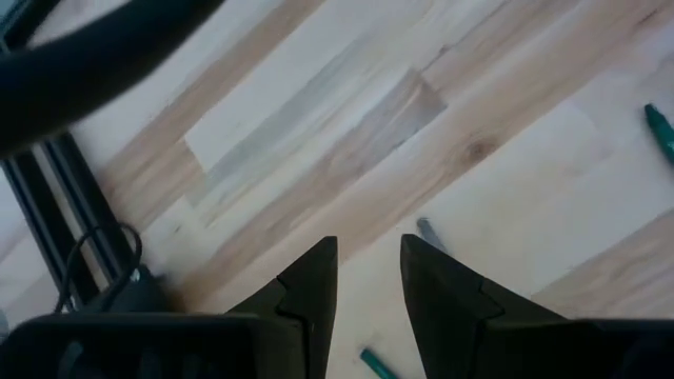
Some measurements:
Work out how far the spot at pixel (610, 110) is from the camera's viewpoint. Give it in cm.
20.8 centimeters

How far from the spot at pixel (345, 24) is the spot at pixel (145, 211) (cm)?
24.4 centimeters

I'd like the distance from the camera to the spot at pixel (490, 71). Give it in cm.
23.0 centimeters

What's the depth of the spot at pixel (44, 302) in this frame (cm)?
34.9 centimeters

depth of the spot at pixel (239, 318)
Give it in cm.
3.7 centimeters

